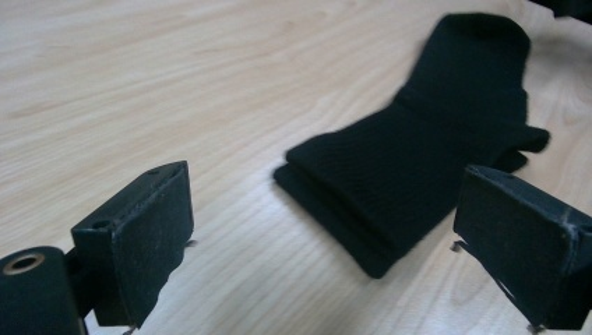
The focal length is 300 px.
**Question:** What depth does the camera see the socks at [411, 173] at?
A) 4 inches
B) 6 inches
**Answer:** B

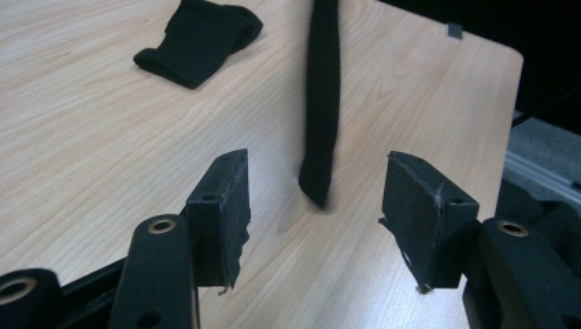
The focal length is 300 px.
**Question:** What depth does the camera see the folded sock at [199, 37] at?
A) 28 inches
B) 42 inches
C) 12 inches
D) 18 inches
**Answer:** C

